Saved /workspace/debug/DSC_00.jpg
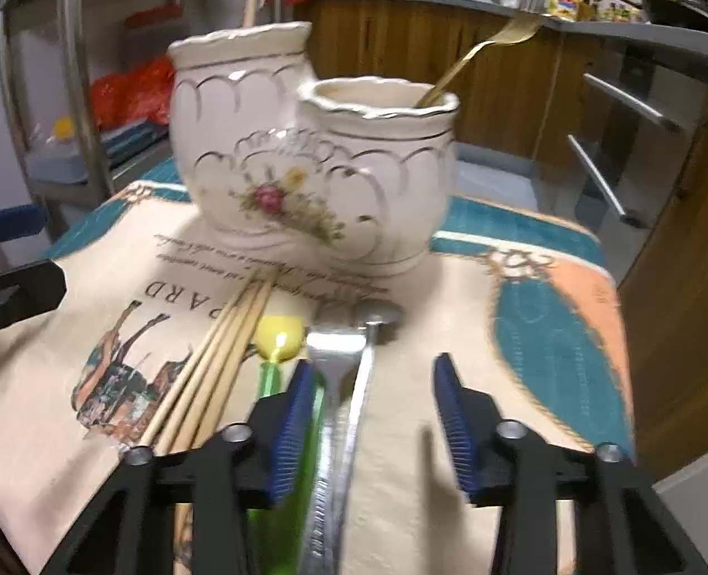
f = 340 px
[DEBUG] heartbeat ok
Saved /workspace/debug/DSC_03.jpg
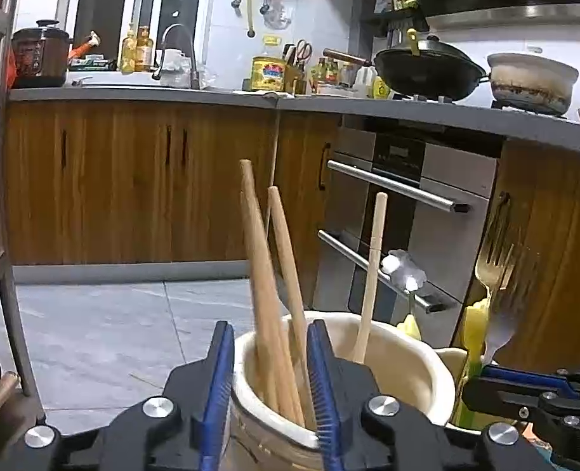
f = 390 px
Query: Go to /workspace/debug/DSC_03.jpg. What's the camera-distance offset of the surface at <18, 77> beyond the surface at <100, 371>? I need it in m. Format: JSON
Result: {"result_m": 0.155}
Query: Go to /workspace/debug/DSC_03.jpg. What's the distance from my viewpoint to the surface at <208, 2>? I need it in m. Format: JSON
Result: {"result_m": 1.793}
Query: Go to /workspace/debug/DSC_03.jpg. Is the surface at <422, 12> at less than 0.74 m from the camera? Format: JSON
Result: {"result": false}
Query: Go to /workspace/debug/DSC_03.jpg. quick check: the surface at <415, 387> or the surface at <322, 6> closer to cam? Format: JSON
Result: {"result": "surface at <415, 387>"}
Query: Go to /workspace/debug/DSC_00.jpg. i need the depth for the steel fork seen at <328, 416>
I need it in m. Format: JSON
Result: {"result_m": 0.135}
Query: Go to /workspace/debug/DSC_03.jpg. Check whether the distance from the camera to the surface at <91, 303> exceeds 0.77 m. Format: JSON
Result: {"result": true}
